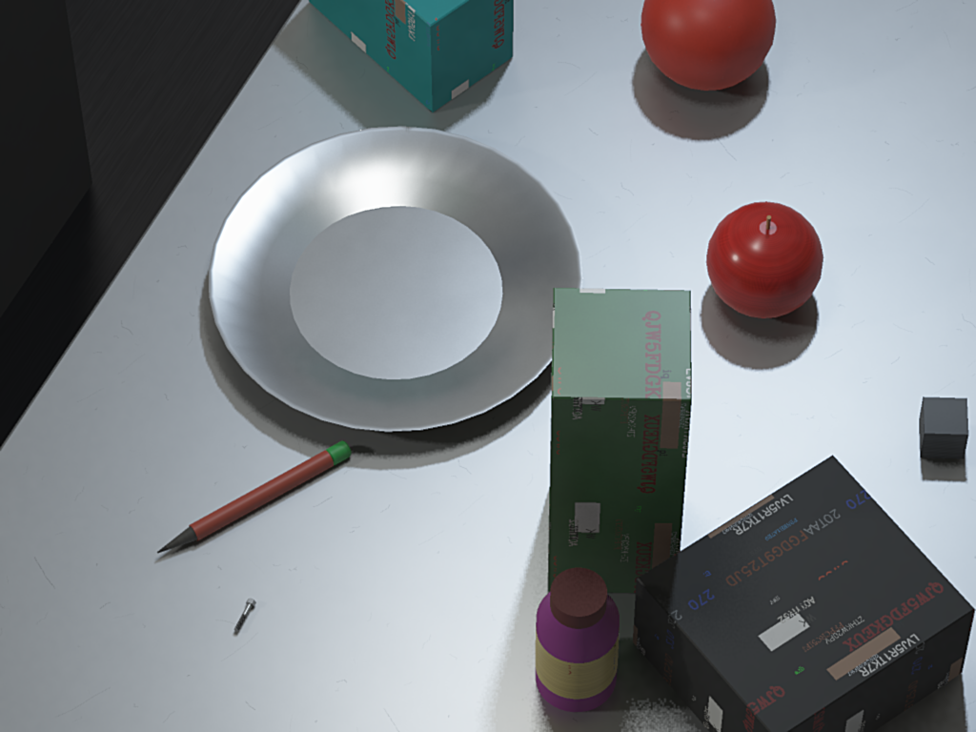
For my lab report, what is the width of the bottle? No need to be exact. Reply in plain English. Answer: 4 centimetres or so.
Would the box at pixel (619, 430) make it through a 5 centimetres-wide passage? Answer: No.
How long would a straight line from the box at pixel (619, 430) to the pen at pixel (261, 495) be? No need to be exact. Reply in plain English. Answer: approx 26 centimetres
